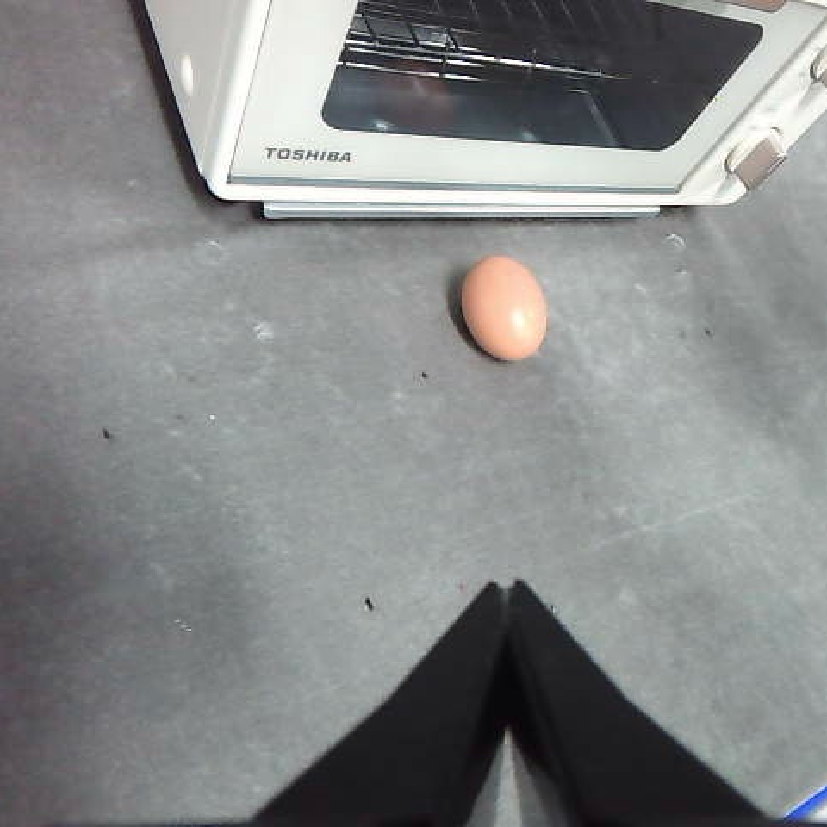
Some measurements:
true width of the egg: 0.04 meters.
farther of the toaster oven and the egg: The egg.
